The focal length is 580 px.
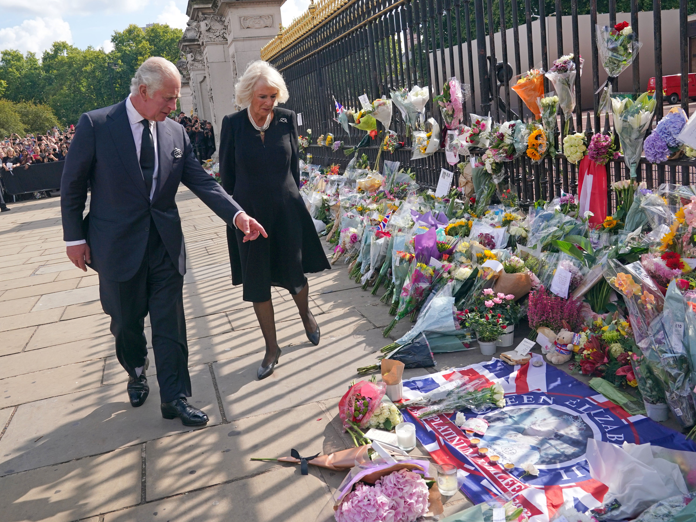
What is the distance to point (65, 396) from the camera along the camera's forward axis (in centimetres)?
377

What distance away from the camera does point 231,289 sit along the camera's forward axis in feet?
19.6

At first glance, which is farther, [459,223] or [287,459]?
[459,223]

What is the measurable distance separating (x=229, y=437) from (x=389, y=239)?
8.58 feet

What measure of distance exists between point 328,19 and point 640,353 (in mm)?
7700

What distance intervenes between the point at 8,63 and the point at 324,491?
90.9 meters

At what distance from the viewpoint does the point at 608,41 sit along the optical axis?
12.0ft

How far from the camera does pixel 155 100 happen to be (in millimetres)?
2957

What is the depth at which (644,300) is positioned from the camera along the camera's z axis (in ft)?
8.92

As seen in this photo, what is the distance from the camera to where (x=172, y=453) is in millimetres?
2941

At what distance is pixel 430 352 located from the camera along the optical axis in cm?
365

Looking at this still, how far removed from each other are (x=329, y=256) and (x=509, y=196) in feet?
8.37

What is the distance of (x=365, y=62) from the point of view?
315 inches

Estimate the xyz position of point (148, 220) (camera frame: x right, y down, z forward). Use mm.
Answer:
(-1062, -214, 3102)

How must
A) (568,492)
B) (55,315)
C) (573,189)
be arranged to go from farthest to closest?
(55,315) → (573,189) → (568,492)

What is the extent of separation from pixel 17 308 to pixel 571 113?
5743 millimetres

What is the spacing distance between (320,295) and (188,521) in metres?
3.15

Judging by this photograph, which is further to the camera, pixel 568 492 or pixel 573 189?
pixel 573 189

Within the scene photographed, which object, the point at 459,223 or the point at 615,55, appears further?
the point at 459,223

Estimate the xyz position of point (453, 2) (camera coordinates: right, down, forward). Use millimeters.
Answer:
(982, -2414, 5441)

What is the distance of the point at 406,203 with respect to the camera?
17.9ft

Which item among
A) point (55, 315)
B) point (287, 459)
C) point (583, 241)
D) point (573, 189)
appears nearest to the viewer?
point (287, 459)

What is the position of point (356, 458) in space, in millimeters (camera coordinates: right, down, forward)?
(36, 875, 2574)
